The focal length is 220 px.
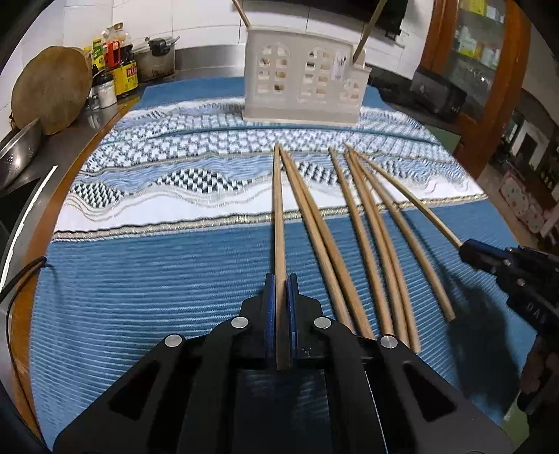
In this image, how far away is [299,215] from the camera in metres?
0.18

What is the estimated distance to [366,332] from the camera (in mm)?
119

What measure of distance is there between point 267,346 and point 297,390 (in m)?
0.06

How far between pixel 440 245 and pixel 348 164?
0.471ft

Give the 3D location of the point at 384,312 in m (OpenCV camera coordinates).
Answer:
(0.071, 0.059, 0.128)

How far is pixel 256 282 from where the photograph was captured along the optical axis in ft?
0.46

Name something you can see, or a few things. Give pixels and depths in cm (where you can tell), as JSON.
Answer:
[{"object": "white utensil holder", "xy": [304, 91], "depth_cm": 26.3}, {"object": "round wooden board", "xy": [48, 94]}, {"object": "blue patterned cloth", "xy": [139, 279], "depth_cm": 12.7}]

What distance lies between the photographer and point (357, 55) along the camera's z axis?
22.3 cm

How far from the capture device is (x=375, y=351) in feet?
0.21

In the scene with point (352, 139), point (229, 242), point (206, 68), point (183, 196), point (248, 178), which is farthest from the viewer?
point (206, 68)

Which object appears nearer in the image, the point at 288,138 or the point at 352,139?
the point at 288,138

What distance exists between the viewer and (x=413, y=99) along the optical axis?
2.919 feet

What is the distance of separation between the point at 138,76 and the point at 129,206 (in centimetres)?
82.7

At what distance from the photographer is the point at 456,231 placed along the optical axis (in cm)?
20.1

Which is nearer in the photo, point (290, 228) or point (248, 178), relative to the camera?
point (290, 228)

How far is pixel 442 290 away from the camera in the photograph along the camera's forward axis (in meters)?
0.14

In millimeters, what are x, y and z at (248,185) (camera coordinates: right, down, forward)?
(-32, -39, 201)

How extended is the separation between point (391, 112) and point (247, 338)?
60.1 cm
